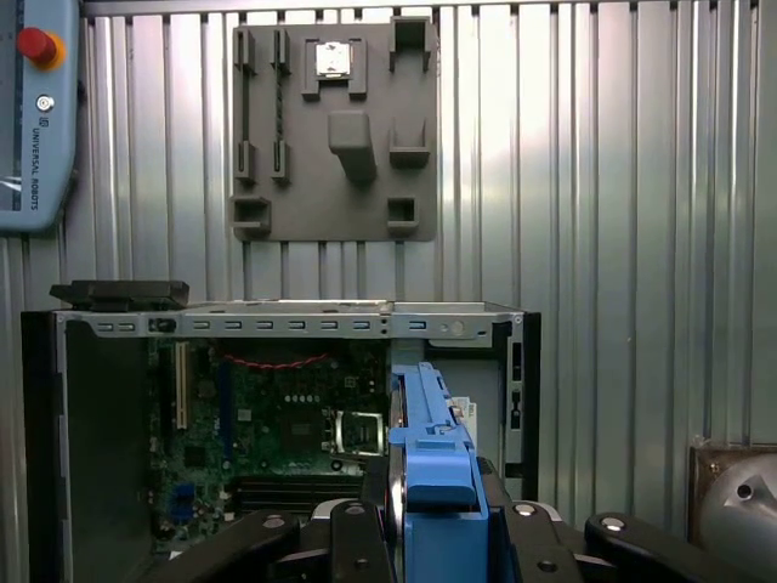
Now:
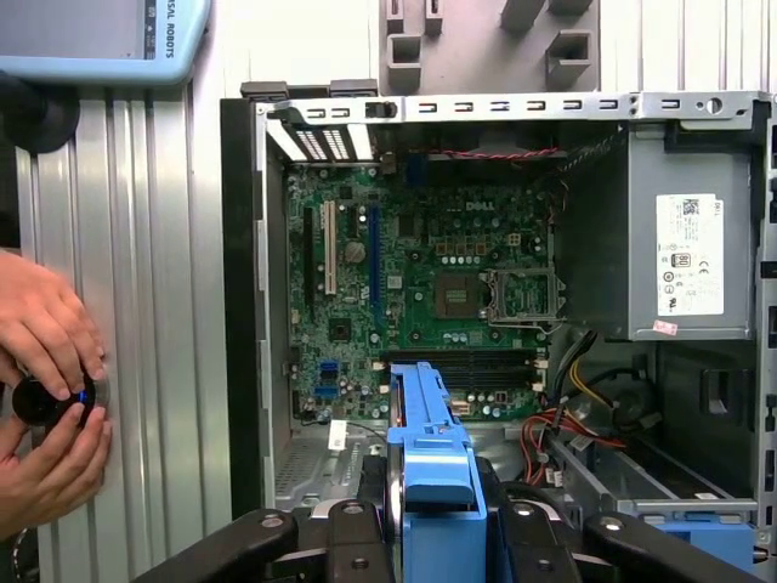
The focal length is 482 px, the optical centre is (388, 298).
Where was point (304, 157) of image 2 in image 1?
hidden
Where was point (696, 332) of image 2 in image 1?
hidden
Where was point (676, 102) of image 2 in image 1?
[423, 324]
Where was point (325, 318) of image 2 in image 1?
[182, 446]
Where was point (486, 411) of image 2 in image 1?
hidden
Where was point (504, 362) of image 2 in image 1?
[345, 488]
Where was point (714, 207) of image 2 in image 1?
[468, 409]
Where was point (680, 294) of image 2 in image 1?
hidden
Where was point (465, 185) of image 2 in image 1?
hidden
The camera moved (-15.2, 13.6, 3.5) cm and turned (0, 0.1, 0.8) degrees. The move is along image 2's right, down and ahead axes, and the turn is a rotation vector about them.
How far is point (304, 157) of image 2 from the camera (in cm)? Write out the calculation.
Match in image 1: hidden, so can't triangulate
Depth by eye ~ 43.1 cm
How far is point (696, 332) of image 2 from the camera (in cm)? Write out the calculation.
Match in image 1: hidden, so can't triangulate
Depth by eye ~ 30.9 cm
